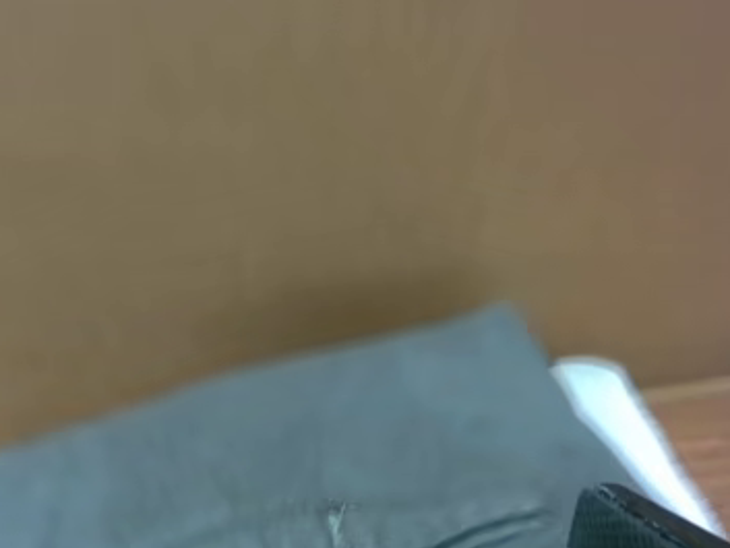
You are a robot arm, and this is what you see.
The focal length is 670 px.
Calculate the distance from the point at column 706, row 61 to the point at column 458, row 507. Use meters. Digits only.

0.216

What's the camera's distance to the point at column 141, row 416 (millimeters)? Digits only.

261

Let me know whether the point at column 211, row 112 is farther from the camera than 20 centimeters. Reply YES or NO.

YES

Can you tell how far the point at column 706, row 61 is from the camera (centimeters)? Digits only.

31.1

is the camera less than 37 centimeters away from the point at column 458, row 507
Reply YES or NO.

YES

